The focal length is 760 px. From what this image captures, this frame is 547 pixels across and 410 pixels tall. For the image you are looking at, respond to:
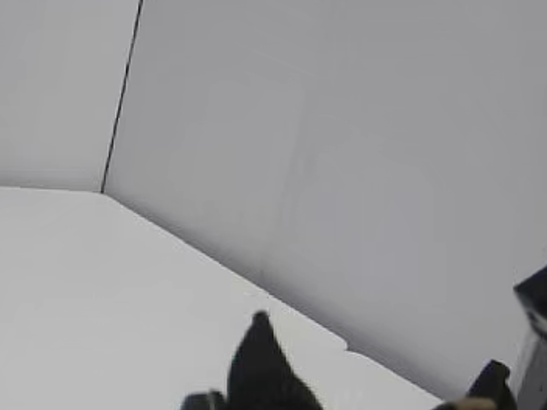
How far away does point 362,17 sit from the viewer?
825 mm

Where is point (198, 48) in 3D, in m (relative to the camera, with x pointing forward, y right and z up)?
(0.958, -0.094, 0.194)

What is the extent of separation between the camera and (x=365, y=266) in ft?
2.69

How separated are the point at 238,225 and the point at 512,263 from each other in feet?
1.10

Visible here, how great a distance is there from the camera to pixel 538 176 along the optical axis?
2.345 ft

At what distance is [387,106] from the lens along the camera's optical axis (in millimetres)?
807

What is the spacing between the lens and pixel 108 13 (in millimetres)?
953

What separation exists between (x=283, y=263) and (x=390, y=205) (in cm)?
15.5

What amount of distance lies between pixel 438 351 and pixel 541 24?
321mm

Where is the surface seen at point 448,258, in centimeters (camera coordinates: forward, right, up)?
(76.5, 17.2, -5.3)

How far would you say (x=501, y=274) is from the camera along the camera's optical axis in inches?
28.88

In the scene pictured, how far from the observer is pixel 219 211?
95.0cm

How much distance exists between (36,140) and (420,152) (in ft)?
1.56

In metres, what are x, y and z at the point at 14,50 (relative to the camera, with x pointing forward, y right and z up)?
(0.889, -0.303, 0.181)

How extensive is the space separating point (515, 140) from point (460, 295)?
0.511ft

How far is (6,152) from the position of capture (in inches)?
36.57

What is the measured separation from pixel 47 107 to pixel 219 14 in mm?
242

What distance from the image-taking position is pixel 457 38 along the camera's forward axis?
30.02 inches
